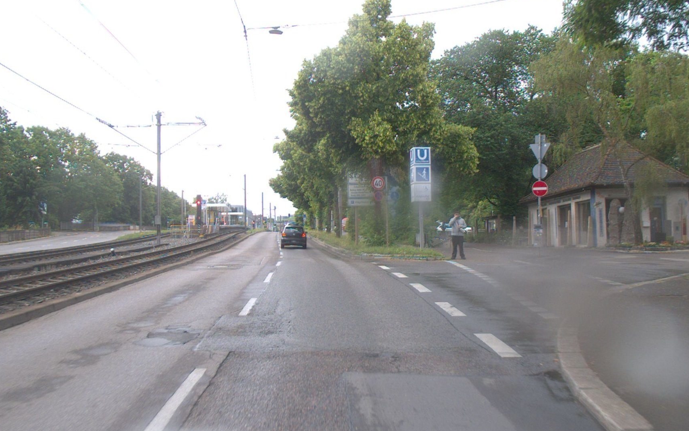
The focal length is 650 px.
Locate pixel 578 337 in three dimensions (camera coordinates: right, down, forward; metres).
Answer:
(3.03, 1.50, 8.42)

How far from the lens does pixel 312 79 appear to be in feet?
103

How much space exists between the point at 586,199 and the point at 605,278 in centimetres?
2219

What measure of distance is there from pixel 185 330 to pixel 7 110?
247 ft

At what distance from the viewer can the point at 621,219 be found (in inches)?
1274

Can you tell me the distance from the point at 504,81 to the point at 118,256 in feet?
107

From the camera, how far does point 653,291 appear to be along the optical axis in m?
12.0

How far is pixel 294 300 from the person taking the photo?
11.9 meters

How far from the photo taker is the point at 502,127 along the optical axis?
43830mm

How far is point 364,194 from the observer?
38098 mm

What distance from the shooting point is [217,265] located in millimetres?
21323

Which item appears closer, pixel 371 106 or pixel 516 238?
pixel 371 106

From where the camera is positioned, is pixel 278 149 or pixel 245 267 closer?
pixel 245 267

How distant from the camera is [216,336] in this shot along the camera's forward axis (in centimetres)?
825

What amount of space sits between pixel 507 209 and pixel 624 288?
3879cm

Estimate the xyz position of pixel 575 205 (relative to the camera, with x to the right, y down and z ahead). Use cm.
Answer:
(1310, -51, 3684)

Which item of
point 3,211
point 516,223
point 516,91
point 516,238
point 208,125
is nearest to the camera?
point 208,125

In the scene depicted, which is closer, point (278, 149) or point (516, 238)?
point (516, 238)

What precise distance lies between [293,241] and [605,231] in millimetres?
18141

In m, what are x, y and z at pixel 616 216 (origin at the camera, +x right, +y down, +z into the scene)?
(13.54, 0.06, 32.32)

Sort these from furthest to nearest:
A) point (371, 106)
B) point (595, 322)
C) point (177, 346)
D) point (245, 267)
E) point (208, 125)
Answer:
point (208, 125), point (371, 106), point (245, 267), point (595, 322), point (177, 346)

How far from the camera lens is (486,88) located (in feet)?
170

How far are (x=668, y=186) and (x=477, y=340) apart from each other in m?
30.9
